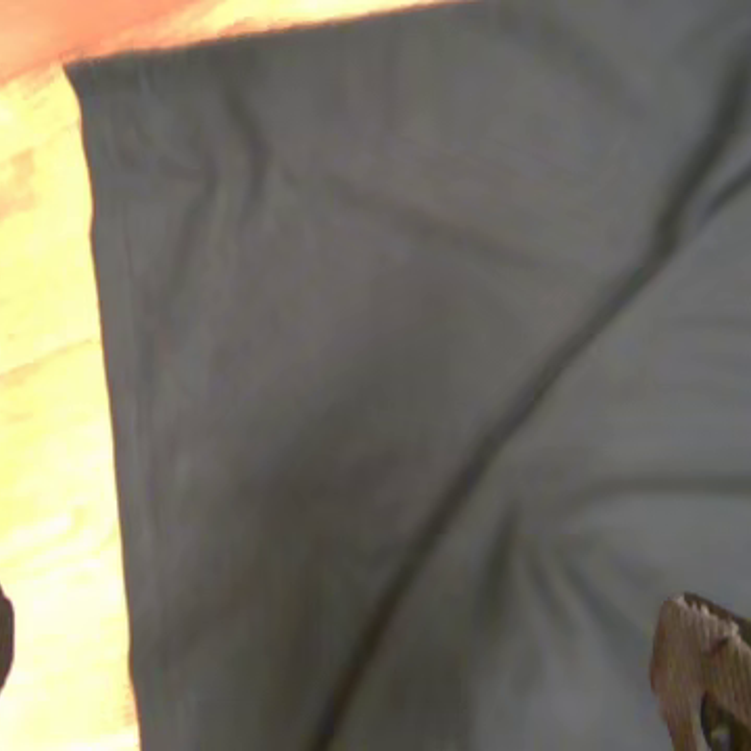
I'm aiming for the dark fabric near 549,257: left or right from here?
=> Right for the dark fabric near 549,257.
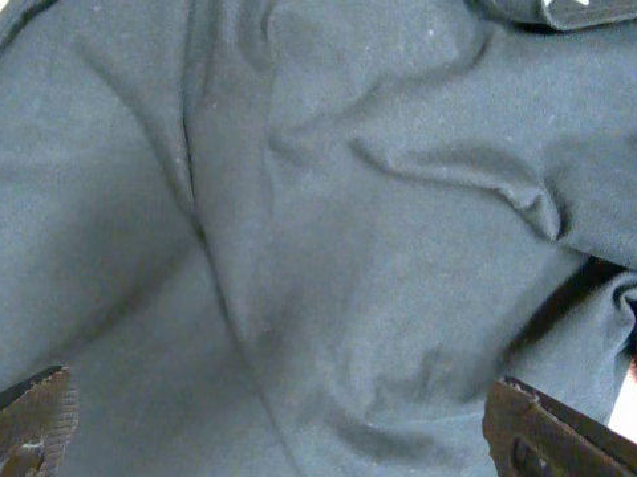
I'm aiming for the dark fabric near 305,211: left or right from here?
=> Right for the dark fabric near 305,211.
